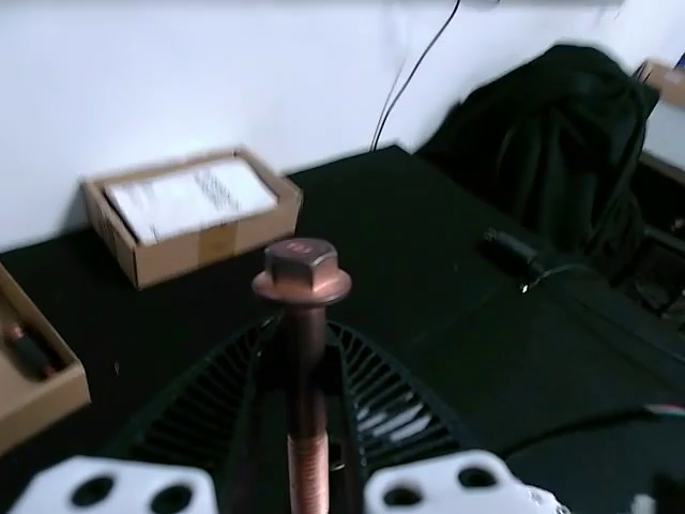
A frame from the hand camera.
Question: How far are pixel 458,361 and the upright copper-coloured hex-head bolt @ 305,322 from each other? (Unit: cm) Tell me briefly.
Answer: Straight-line distance, pixel 458,361 to the upright copper-coloured hex-head bolt @ 305,322: 35.0 centimetres.

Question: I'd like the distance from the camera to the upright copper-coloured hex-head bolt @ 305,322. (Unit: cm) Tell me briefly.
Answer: The upright copper-coloured hex-head bolt @ 305,322 sits 11.0 centimetres from the camera.

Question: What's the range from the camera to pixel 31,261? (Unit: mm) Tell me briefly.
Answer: The z-distance from the camera to pixel 31,261 is 398 millimetres.

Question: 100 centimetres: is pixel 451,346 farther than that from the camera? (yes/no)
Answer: no

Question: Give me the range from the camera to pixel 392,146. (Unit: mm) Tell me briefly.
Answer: Along the camera's viewing axis, pixel 392,146 is 673 millimetres out.

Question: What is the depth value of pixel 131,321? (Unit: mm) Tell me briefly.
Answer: Pixel 131,321 has a depth from the camera of 380 millimetres.

